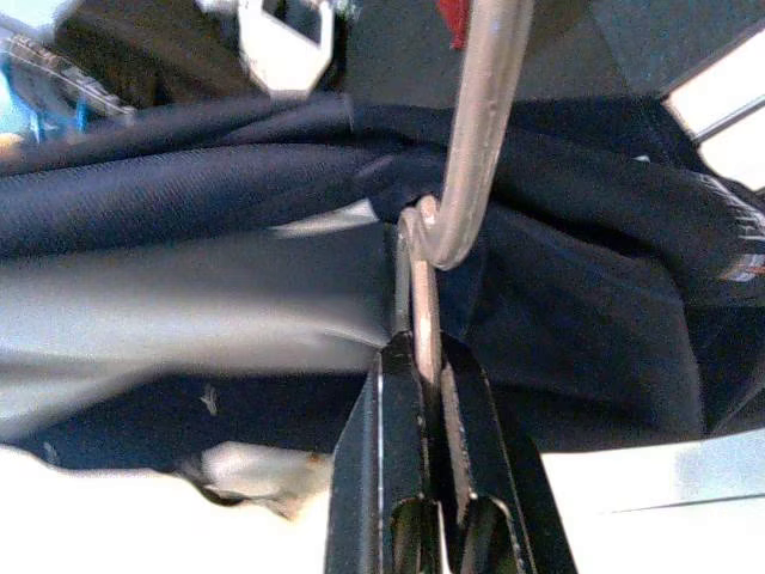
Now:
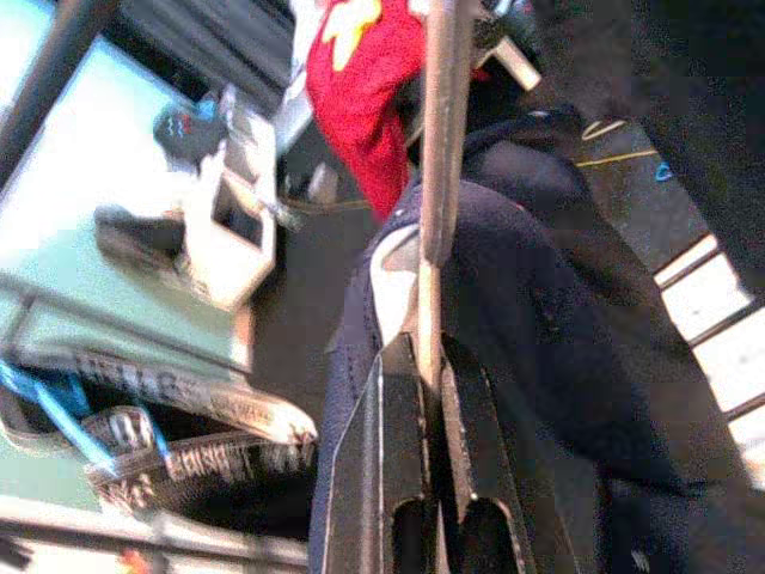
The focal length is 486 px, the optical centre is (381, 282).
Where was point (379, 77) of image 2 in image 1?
out of view
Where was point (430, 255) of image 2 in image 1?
moved
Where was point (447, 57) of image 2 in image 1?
moved
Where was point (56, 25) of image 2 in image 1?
out of view
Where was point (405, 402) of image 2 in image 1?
on the gripper
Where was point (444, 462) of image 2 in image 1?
on the gripper
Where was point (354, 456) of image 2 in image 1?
on the gripper
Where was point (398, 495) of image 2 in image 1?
on the gripper
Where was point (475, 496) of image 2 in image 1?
on the gripper
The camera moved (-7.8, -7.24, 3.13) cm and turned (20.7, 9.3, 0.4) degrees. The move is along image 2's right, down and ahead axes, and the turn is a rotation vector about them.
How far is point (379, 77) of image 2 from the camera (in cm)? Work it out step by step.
In image 1: out of view, so can't triangulate
Depth by eye: about 122.9 cm
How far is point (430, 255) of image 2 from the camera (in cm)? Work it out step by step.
In image 1: it moved, so can't triangulate
Depth by eye: about 9.3 cm
